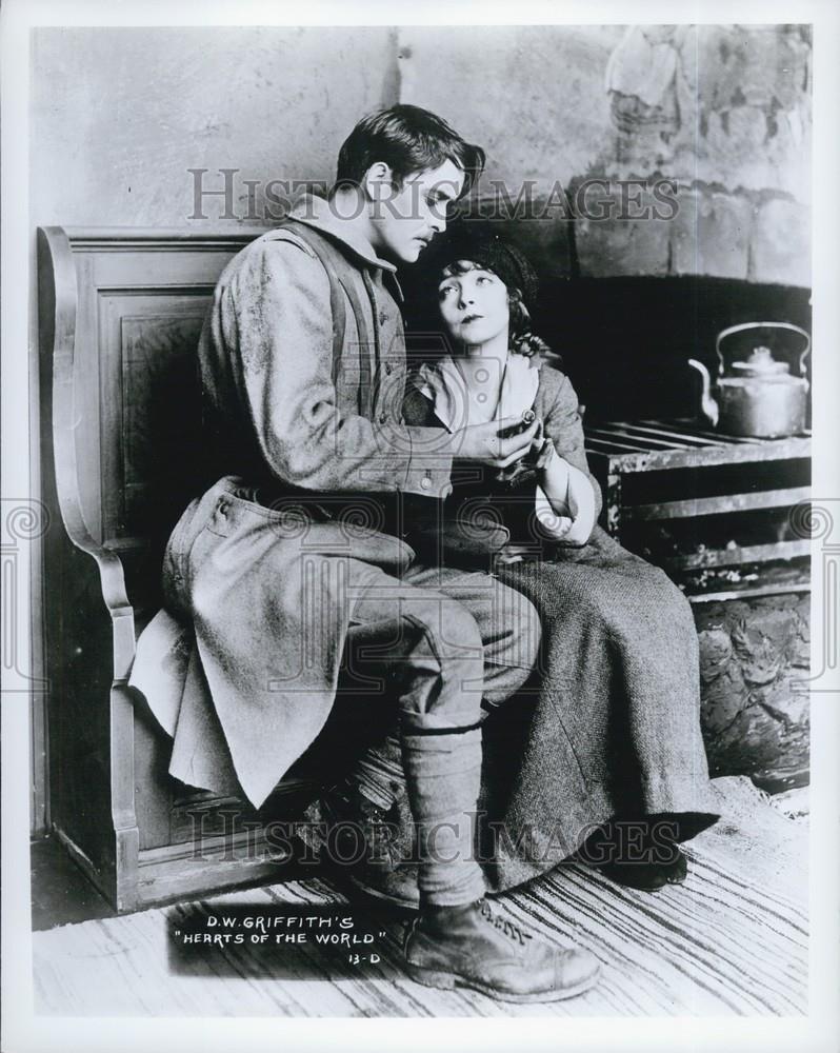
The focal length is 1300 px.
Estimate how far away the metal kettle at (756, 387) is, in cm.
274.2
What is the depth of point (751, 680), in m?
2.797
